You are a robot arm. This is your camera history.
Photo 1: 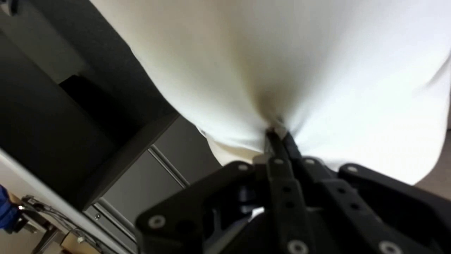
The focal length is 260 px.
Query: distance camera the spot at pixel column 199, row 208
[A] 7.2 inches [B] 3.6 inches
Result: B
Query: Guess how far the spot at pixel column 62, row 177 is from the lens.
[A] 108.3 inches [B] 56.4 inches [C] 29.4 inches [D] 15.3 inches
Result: B
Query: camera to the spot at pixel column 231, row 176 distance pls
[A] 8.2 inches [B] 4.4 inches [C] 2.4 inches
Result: B
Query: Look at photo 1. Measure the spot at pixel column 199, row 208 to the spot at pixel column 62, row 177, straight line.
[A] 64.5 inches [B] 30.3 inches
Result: A
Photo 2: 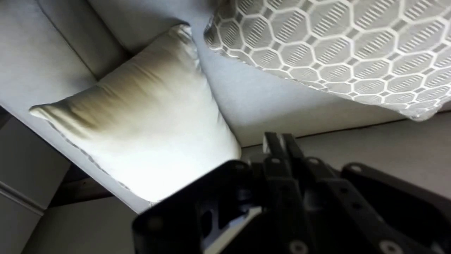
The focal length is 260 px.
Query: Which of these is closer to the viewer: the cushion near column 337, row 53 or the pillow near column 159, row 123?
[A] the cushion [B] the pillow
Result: A
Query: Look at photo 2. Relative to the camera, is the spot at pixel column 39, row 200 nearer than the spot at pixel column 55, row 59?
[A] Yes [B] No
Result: B
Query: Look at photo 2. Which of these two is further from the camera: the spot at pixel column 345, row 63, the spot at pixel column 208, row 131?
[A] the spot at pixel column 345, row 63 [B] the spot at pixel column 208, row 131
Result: B
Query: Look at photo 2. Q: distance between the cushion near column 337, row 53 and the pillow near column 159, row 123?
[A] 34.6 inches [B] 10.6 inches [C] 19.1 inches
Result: B
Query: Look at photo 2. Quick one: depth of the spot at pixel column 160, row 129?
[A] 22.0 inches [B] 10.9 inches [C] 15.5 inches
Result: C
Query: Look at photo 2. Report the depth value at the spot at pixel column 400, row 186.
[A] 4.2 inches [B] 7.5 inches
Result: A
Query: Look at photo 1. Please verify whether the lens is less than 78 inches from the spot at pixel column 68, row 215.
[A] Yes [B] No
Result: A
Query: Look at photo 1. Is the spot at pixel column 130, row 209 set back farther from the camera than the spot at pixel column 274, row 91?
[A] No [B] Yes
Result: B
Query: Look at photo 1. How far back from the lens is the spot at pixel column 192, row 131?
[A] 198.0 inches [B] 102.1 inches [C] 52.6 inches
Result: C
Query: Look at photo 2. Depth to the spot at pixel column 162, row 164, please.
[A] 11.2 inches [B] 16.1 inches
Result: B
